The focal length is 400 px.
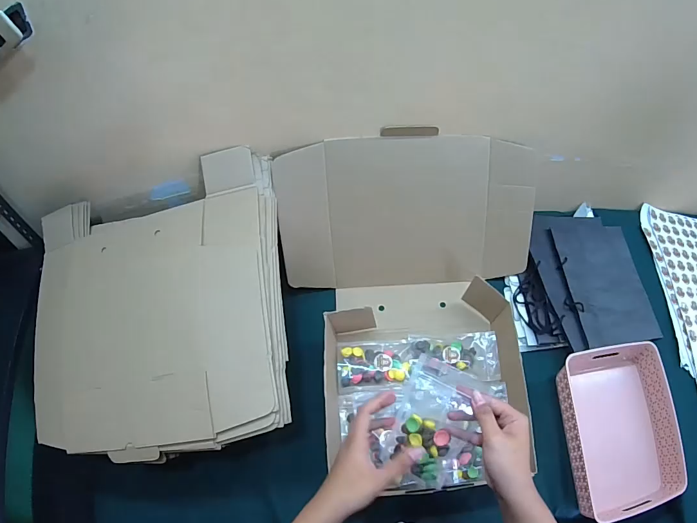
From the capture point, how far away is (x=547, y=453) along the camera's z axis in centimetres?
58.5

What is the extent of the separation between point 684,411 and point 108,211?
4.137 ft

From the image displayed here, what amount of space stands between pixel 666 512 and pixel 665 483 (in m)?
0.062

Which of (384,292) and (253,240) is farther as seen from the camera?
(384,292)

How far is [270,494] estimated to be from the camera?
0.586 m

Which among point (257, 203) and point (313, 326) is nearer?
point (257, 203)

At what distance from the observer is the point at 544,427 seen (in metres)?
0.612

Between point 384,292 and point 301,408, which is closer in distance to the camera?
point 301,408

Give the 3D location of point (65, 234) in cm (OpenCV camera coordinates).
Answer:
(-57.8, -7.4, 64.9)

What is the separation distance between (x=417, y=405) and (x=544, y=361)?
0.875ft

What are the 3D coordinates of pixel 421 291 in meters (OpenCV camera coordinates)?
(0.148, 0.061, 0.792)

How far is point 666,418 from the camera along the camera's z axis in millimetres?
533

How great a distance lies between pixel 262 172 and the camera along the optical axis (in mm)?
680

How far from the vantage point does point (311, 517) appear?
363mm

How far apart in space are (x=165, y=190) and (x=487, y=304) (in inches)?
26.76

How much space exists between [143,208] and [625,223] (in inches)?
43.98

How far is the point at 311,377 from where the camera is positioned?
70.5 centimetres

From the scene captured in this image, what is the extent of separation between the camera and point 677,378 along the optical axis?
58.2 centimetres

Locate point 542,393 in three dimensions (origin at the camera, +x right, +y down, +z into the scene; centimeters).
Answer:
(36.6, 24.5, 65.3)

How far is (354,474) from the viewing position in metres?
0.380

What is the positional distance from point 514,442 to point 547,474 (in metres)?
0.334
